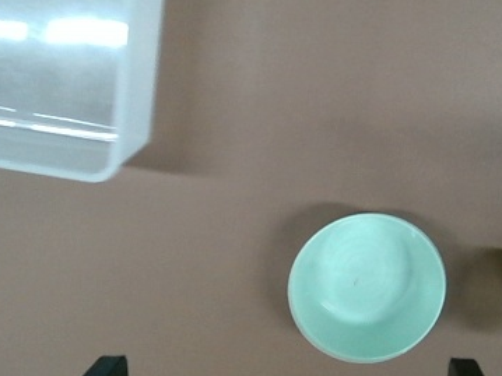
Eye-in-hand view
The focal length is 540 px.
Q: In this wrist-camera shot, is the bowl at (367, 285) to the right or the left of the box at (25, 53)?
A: right
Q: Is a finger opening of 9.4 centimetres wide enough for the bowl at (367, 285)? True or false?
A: false
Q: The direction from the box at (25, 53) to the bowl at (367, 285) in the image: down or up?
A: down
